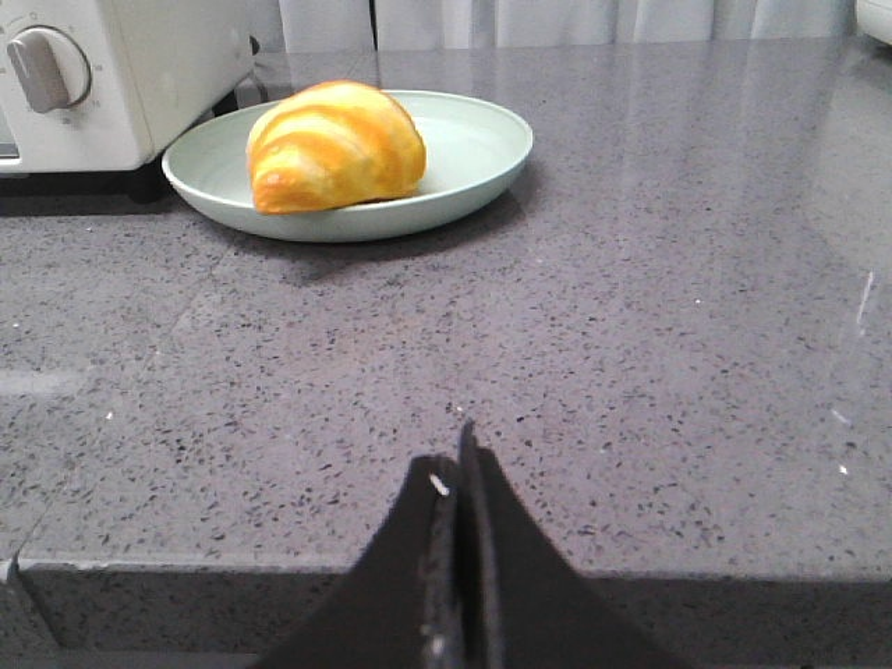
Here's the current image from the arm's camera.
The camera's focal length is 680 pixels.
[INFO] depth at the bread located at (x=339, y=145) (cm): 28.4
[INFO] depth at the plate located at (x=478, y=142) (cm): 41.2
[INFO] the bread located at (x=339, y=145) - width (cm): 7.6
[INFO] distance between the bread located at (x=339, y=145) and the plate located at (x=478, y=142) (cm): 14.7
